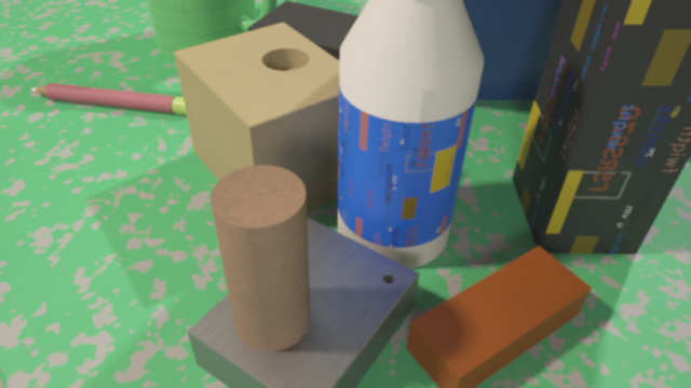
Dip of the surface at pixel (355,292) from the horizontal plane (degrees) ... 0
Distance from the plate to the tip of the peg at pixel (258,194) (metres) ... 0.062
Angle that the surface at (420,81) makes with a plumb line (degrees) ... 28
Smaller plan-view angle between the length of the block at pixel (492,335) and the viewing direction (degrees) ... 55
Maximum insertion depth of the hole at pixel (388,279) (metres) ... 0.005
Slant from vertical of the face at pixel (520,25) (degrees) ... 23
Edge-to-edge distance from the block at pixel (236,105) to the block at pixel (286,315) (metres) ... 0.023
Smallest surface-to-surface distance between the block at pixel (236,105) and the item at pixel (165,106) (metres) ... 0.034
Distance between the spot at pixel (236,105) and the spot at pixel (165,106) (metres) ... 0.119
